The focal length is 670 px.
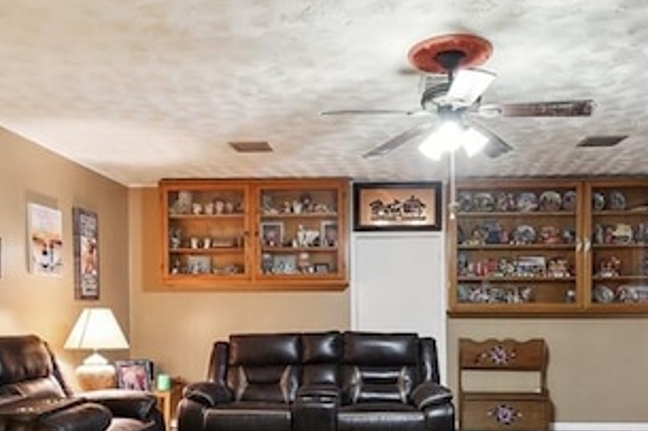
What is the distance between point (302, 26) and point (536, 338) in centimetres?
444

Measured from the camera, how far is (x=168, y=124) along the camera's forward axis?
4625 millimetres

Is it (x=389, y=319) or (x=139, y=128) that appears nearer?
(x=139, y=128)

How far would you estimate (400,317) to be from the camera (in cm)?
647

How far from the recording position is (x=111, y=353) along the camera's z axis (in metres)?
6.22

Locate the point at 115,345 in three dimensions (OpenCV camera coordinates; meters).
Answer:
(-1.59, 1.00, 5.01)

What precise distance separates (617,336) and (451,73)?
419 centimetres

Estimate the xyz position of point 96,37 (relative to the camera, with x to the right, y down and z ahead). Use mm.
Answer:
(-1031, -791, 3188)

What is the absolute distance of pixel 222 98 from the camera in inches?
161

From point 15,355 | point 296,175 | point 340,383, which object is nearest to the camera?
point 15,355

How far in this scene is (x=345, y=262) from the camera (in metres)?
6.31

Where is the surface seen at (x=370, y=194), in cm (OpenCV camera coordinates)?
(46, -18, 665)

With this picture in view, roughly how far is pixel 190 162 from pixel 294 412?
237cm

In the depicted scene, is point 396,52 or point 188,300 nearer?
point 396,52

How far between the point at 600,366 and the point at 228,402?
3663 millimetres

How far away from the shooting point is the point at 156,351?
6.59 metres

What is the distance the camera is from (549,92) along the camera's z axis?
3.91 m

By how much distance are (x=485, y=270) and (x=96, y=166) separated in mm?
3748

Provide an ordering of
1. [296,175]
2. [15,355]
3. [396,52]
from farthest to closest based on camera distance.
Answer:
[296,175] → [15,355] → [396,52]

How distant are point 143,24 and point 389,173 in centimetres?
362

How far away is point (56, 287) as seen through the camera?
5.16 meters

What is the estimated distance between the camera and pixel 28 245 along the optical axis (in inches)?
189
